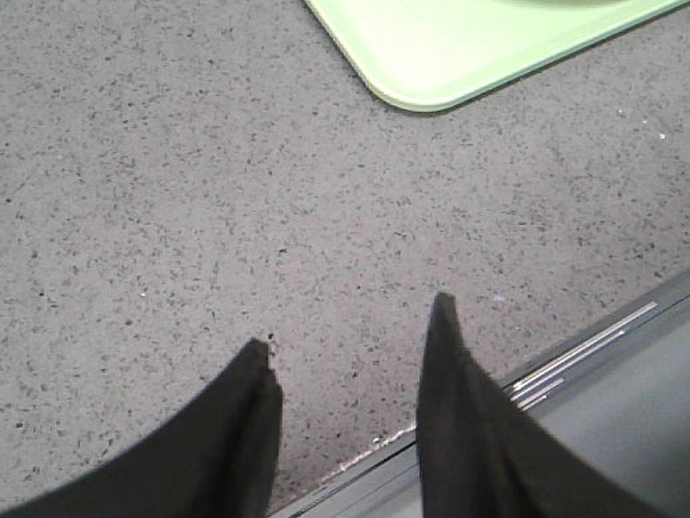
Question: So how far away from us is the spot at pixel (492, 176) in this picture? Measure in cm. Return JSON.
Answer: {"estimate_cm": 32.7}

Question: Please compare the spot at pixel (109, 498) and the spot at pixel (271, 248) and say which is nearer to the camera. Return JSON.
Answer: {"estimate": "spot at pixel (109, 498)"}

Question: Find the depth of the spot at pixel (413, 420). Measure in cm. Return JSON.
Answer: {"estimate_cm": 26.8}

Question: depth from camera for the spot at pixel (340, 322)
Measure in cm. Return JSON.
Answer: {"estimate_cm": 28.8}

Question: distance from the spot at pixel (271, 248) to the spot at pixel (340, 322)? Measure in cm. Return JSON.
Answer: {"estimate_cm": 4.8}

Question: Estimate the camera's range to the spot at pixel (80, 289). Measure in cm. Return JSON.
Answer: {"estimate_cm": 28.9}

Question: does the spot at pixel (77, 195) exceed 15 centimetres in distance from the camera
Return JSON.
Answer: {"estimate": true}

